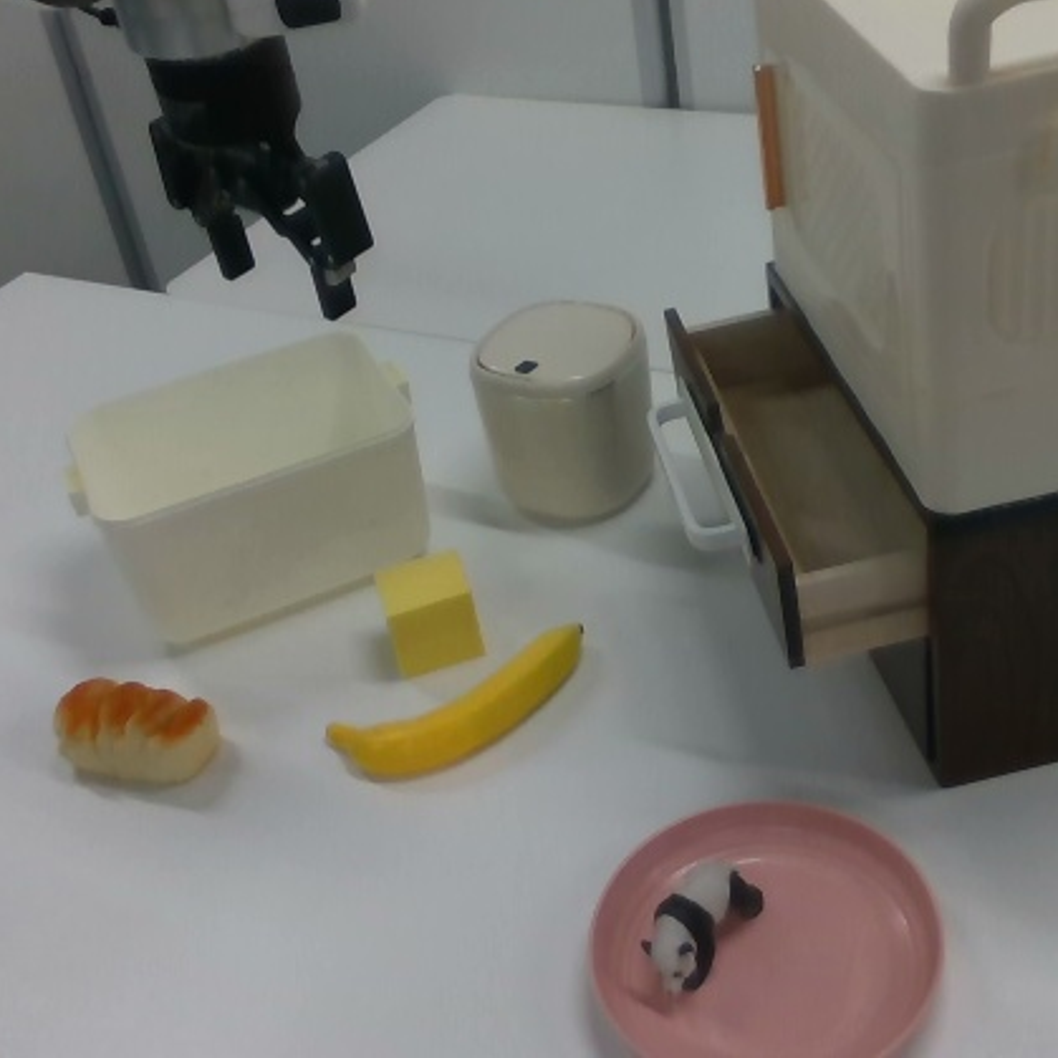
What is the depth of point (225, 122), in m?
0.818
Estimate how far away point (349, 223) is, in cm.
86.0
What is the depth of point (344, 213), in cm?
84.6
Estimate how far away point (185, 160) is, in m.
0.910
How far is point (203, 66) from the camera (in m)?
0.810
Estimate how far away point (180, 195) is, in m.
0.920
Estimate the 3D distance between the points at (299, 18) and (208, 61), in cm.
6.3
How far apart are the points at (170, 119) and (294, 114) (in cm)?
6.6
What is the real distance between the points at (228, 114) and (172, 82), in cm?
3.2
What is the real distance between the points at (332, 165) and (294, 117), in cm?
3.8
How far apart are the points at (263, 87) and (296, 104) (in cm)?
3.0
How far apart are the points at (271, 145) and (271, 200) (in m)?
0.035
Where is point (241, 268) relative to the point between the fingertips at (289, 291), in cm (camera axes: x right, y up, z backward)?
-3.4, 1.6, -2.1
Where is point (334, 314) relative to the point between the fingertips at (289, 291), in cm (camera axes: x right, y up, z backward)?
3.4, -1.7, 3.3
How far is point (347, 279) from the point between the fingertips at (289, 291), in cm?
6.1
